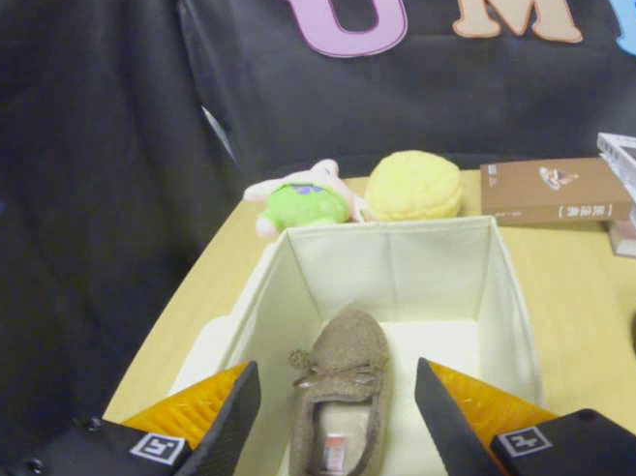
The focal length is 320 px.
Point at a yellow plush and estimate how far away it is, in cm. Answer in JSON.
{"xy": [416, 182], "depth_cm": 45.9}
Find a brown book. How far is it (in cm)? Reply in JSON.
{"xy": [541, 192], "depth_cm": 45.5}
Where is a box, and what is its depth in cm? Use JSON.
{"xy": [421, 274], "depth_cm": 29.4}
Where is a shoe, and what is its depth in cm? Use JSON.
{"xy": [344, 385], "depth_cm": 23.7}
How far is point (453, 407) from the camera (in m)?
0.096
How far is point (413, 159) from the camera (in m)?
0.506
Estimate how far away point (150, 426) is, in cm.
7.5
